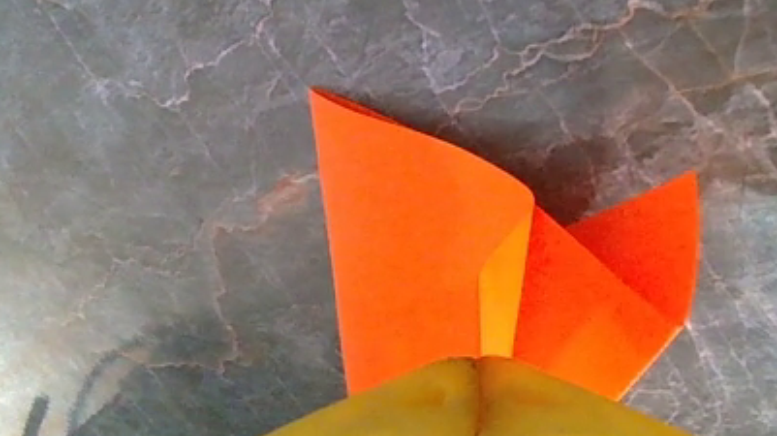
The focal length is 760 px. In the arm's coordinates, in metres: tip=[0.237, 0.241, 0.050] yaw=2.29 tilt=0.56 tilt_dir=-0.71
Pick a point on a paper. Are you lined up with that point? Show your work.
Paper: at (450, 266)
Spot straight below the gripper: (601, 241)
Error right in the picture ≈ -0.027 m
Error up in the picture ≈ -0.015 m
Picture right, in the arm's axes = (cos(yaw), sin(yaw)) = (cos(2.29), sin(2.29)) = (-0.659, 0.752)
Picture up, in the arm's axes = (-sin(yaw), cos(yaw)) = (-0.752, -0.659)
Move = error right × picture right + error up × picture up = -0.027 × (-0.659, 0.752) + (-0.015) × (-0.752, -0.659) = (0.029, -0.010) m
Goal = tip + move = (0.237, 0.241) + (0.029, -0.010) = (0.266, 0.231) m
Distance to move = √(0.029² + (-0.010)²) = 0.031 m
Lined up (within 0.02 m)? 0.031 ≥ 0.02, so no
